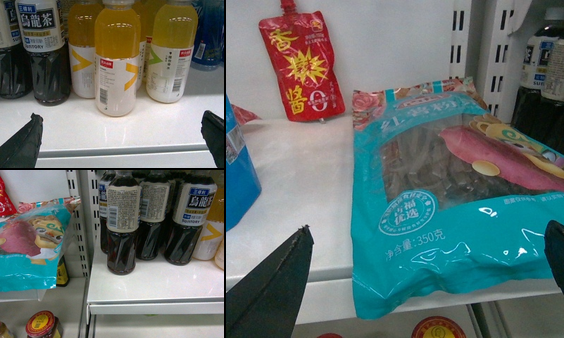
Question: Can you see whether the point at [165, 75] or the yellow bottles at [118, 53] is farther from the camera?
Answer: the point at [165, 75]

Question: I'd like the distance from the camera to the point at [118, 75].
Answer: 26.1 centimetres

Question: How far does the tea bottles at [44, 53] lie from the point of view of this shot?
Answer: 27.2 centimetres

